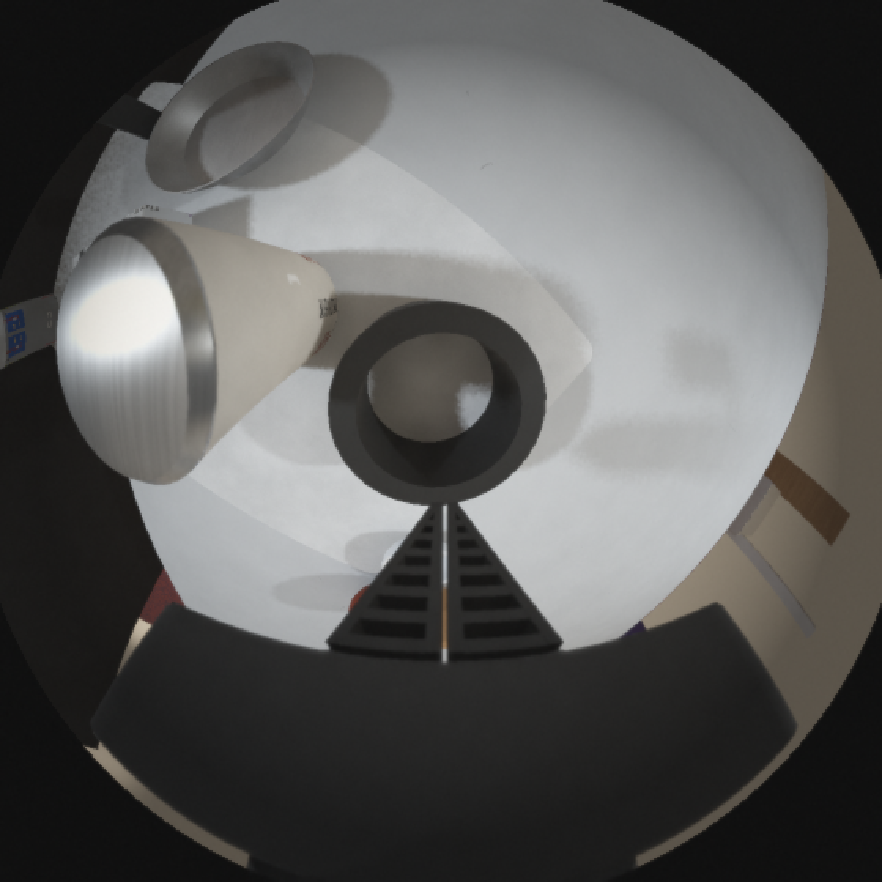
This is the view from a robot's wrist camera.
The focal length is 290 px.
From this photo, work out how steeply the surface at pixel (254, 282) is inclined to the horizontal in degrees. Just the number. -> 90
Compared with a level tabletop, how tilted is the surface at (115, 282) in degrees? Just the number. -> 0
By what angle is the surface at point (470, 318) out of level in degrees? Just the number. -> 0
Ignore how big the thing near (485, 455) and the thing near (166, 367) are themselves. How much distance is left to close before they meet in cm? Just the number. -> 1.5
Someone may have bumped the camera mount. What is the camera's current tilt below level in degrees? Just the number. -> 60
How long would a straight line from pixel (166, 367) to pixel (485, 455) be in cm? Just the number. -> 14.3
